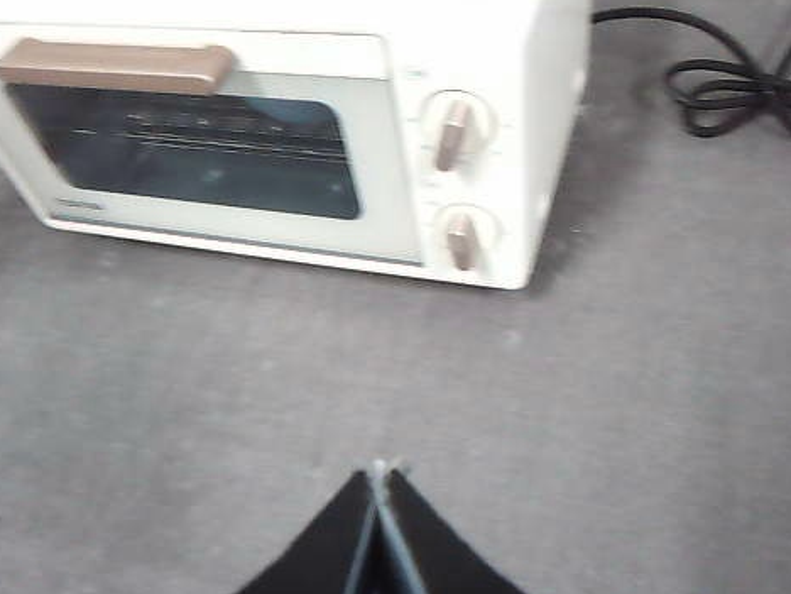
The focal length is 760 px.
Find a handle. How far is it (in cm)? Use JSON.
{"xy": [185, 71], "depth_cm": 37.5}
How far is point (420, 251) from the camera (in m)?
0.469
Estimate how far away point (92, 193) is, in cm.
53.7
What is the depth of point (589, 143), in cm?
57.6
